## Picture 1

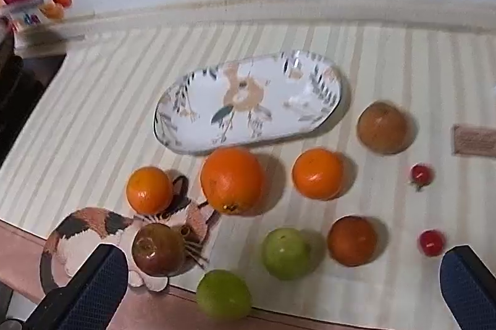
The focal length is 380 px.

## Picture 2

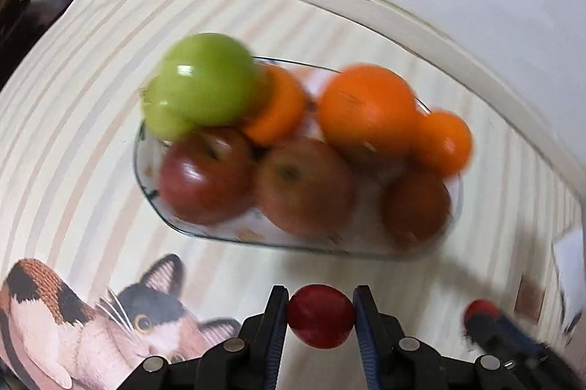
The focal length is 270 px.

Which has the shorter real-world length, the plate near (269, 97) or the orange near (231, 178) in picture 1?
The orange.
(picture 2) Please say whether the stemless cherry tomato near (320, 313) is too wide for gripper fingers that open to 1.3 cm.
Yes.
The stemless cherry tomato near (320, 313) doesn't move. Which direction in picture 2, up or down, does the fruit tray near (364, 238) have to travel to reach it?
Down.
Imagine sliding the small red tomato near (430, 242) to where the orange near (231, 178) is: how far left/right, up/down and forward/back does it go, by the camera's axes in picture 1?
Left 22 cm / up 7 cm / forward 4 cm.
